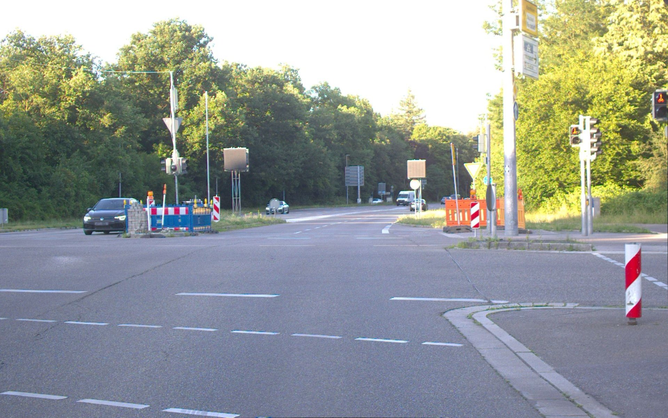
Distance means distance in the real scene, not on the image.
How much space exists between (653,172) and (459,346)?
50.6 m

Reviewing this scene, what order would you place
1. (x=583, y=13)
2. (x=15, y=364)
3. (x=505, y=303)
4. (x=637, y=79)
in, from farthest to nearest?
(x=583, y=13)
(x=637, y=79)
(x=505, y=303)
(x=15, y=364)

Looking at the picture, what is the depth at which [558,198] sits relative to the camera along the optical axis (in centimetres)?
6194

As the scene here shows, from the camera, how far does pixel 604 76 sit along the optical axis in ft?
209

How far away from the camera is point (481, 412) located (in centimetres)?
799

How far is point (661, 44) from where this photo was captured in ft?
219

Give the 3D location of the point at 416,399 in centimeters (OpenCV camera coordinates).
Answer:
(61, 138, 854)

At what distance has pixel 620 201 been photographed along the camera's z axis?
175 ft

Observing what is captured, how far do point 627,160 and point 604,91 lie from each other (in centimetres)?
378

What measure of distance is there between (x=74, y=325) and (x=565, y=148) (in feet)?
170

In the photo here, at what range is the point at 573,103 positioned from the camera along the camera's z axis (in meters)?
62.5

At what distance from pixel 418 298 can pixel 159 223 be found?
2477cm

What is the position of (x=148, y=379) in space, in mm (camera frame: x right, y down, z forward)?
(-1429, 1352, 9295)

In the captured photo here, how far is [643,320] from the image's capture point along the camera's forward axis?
1208cm

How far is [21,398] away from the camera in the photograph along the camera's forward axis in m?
8.49

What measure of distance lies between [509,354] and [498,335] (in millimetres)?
1347

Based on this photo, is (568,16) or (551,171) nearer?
(551,171)

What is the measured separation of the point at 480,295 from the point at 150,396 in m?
7.59

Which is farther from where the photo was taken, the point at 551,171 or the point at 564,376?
the point at 551,171

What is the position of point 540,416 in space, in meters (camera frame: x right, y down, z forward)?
(1.38, 1.39, 7.87)

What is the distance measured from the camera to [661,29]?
66.6m

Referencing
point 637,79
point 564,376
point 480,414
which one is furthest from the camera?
point 637,79

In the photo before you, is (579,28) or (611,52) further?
(579,28)
